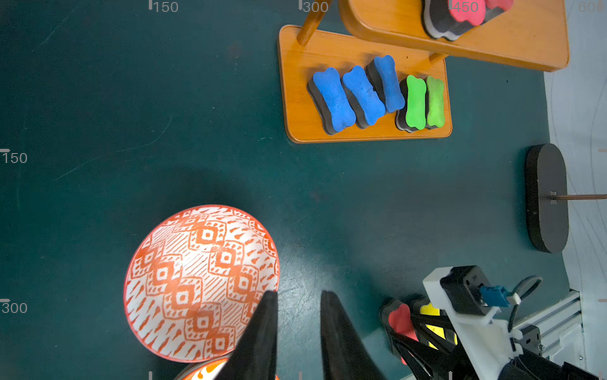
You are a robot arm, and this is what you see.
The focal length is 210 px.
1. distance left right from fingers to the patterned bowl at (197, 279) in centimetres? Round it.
left by 10cm
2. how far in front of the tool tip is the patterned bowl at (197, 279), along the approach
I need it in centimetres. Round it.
8cm
